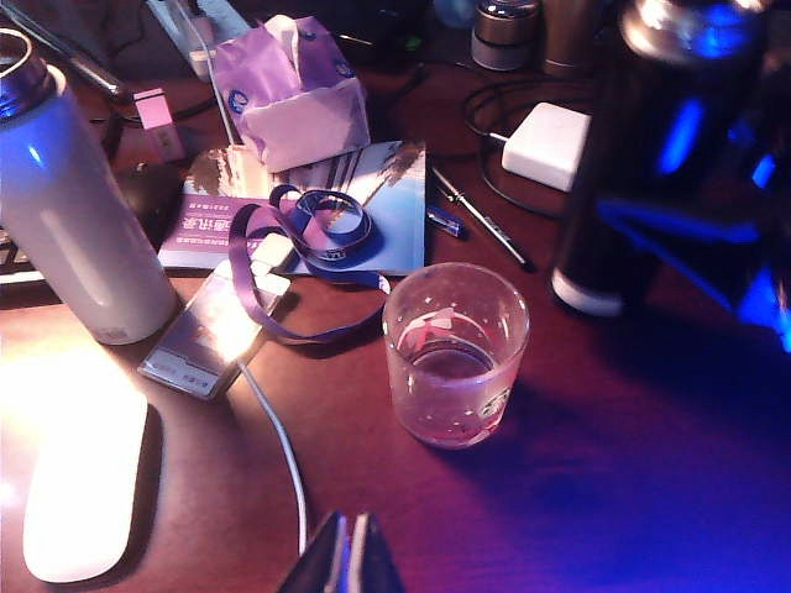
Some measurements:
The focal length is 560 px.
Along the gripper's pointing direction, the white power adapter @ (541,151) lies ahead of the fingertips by 42 centimeters.
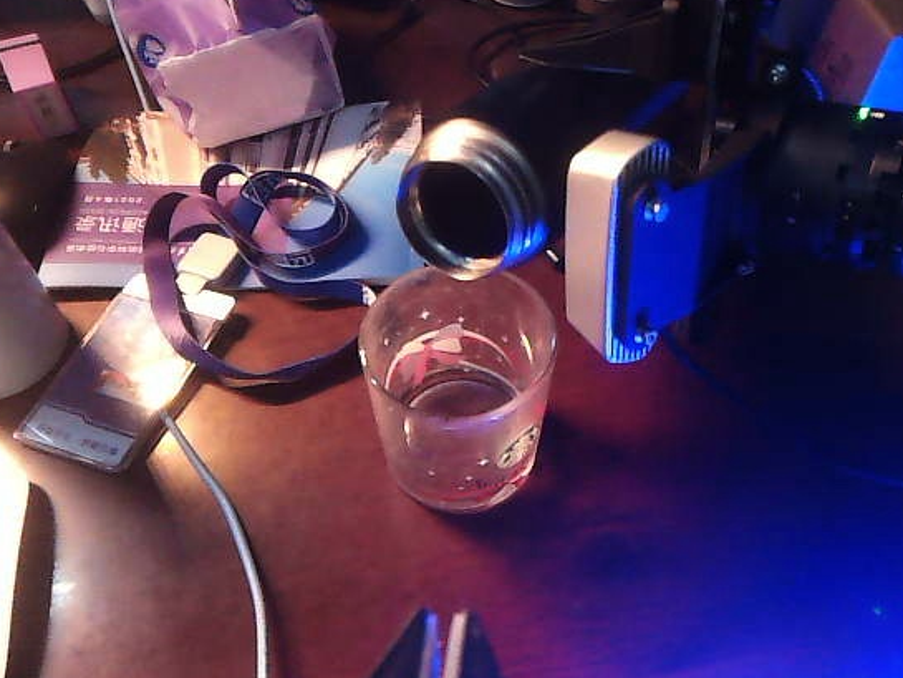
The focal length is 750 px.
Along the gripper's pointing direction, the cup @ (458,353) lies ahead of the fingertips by 24 centimeters.
